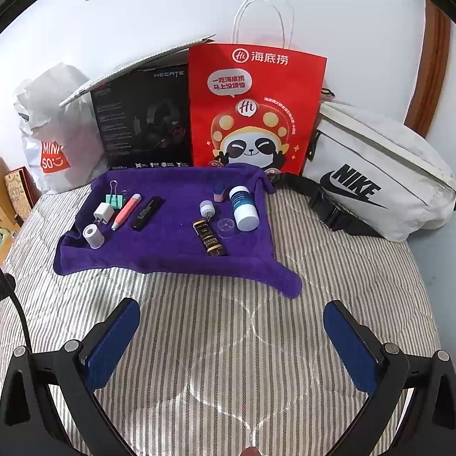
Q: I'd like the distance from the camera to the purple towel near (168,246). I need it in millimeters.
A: 323 millimeters
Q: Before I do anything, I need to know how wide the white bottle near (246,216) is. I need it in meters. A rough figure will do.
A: 0.03 meters
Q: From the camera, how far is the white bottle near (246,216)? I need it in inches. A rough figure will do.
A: 13 inches
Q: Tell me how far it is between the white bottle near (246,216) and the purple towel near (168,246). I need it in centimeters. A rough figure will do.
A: 13 centimeters
